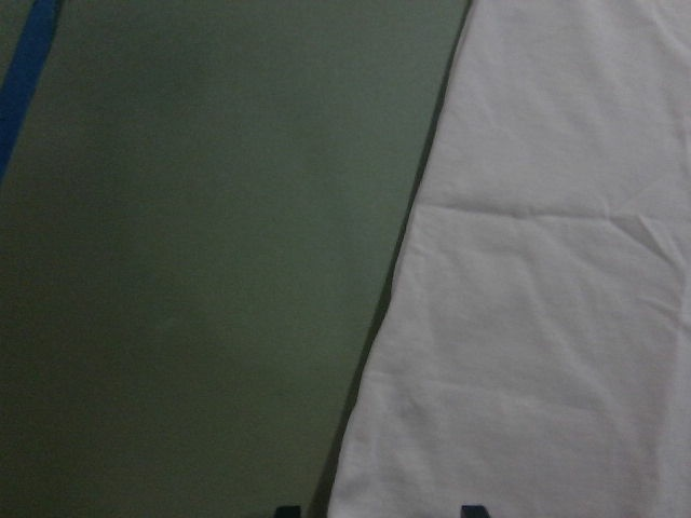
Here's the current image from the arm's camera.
Can you see whether pixel (x=90, y=488) or pixel (x=648, y=277) is farther from the camera?
=> Pixel (x=648, y=277)
What is the depth value of pixel (x=245, y=63)?
=> 178mm
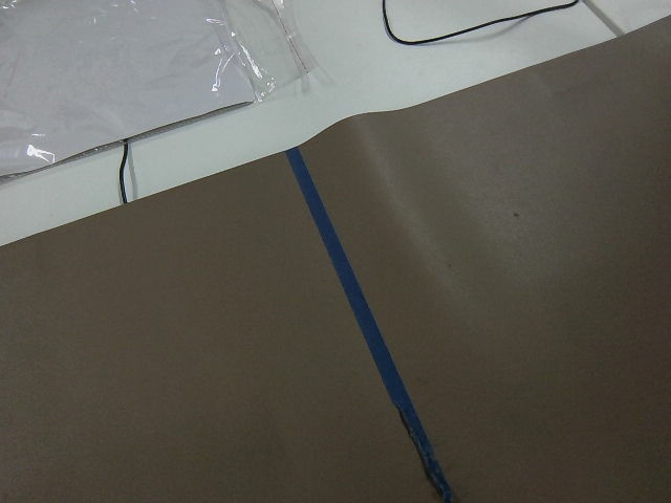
What is the depth value of pixel (x=74, y=255)?
=> 338mm
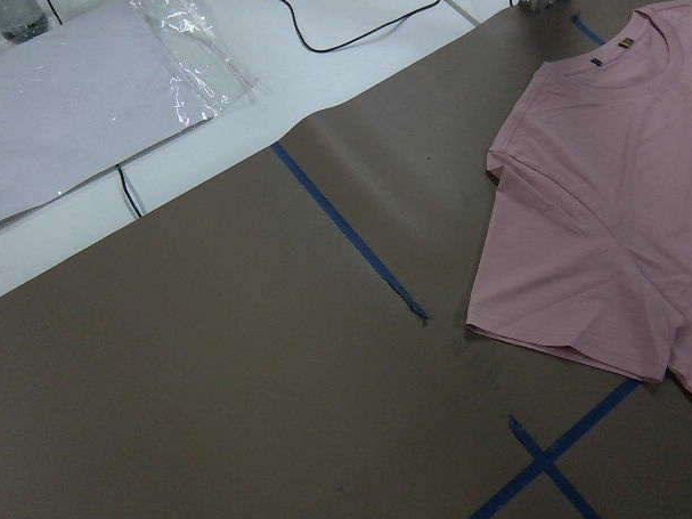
What is the depth value of pixel (x=396, y=423)?
=> 439mm
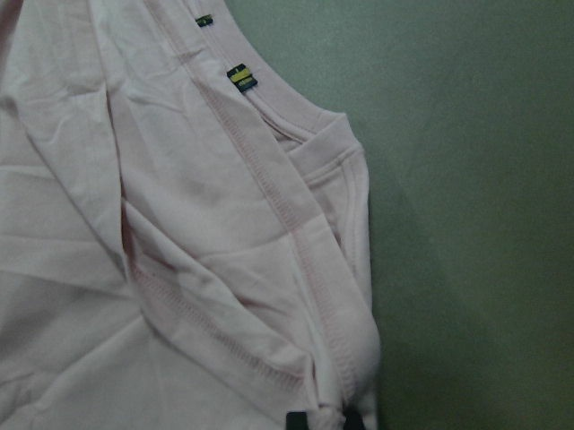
What is the depth value of pixel (x=432, y=252)?
=> 194mm
